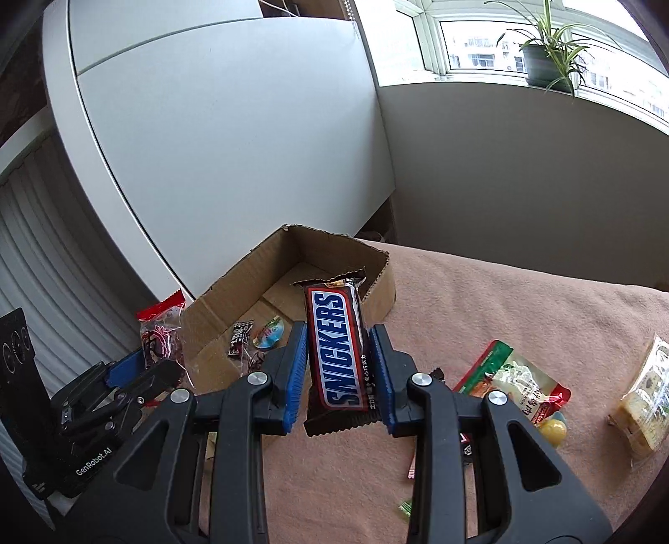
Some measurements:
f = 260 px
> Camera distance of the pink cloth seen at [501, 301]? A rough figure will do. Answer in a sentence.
The distance from the camera to the pink cloth seen at [501, 301] is 23 centimetres.
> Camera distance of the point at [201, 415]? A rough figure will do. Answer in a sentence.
The distance from the camera to the point at [201, 415] is 6 centimetres.
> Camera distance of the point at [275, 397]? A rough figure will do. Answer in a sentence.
The distance from the camera to the point at [275, 397] is 7 centimetres.
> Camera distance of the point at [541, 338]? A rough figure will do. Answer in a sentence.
The distance from the camera to the point at [541, 338] is 18 centimetres.
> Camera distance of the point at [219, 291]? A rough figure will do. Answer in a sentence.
The distance from the camera to the point at [219, 291] is 29 centimetres.
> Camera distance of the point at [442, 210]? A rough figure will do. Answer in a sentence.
The distance from the camera to the point at [442, 210] is 70 centimetres.
